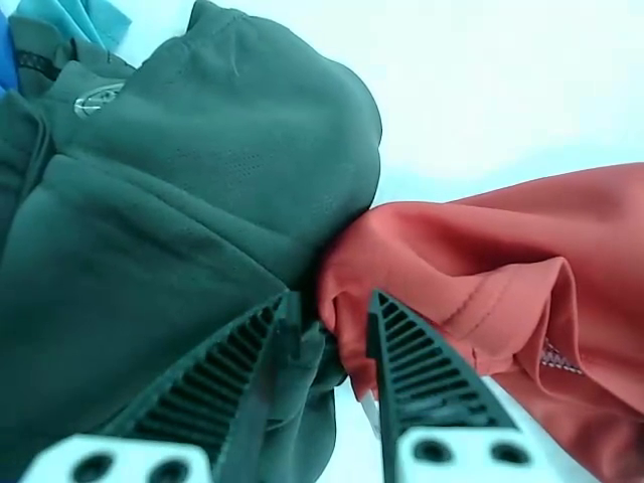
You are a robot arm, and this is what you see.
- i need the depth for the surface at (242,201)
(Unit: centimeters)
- 14.0 cm
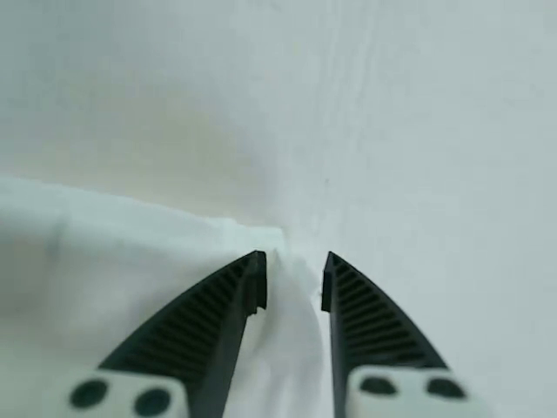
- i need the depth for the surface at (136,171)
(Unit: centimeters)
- 15.3 cm
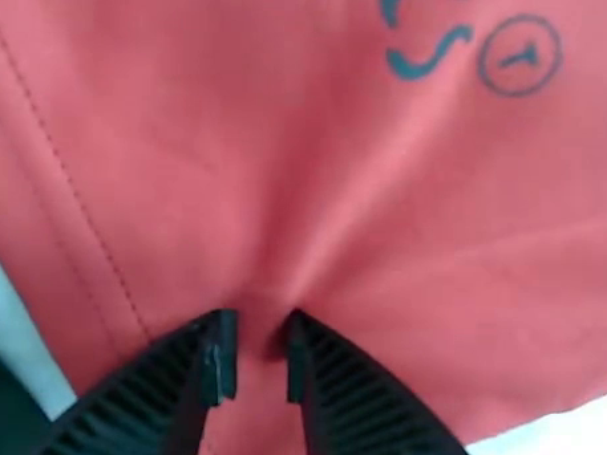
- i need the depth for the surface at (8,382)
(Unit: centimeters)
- 11.3 cm
